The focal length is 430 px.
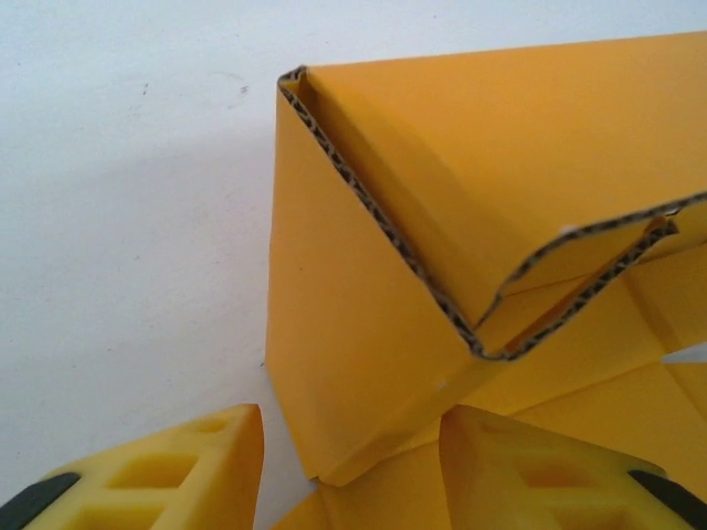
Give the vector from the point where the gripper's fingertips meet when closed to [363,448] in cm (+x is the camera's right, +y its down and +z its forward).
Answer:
(0.1, 0.1, -0.9)

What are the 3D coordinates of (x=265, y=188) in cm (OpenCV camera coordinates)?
(-3.1, -2.8, 16.0)

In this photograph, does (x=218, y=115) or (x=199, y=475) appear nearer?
(x=199, y=475)

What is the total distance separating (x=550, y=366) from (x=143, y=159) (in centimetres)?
15.9

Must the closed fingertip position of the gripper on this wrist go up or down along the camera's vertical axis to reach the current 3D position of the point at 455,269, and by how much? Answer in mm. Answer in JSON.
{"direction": "up", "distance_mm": 34}

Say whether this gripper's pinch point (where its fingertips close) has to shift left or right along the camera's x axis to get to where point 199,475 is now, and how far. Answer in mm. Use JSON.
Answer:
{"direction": "left", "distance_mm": 24}

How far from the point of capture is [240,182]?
0.158m

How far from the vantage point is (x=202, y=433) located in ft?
0.252

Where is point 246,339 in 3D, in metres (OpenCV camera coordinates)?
(-0.032, 0.023, 0.136)

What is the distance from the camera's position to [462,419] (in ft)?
0.269

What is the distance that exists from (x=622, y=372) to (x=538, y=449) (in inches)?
3.93

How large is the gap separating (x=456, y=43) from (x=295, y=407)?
0.191 meters

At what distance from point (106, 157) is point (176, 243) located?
4.3 cm

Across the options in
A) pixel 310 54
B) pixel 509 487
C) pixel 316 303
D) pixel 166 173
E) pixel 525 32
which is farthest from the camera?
pixel 525 32

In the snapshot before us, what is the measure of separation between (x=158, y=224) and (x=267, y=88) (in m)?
0.075

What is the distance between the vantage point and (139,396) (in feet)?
0.405

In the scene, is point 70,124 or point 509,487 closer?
point 509,487

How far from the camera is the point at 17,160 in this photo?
0.478 feet

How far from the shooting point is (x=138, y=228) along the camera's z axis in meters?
0.144

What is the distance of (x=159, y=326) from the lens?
13.3cm

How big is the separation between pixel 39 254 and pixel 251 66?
0.358ft

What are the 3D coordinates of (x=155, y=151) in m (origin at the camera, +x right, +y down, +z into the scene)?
(-0.071, -0.041, 0.157)

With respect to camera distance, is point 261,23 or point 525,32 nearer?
point 261,23

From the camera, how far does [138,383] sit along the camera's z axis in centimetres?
12.5

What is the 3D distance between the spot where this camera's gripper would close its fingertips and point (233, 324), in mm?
61

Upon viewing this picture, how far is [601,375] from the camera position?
0.146m

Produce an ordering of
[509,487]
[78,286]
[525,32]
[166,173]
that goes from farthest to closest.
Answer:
[525,32]
[166,173]
[78,286]
[509,487]
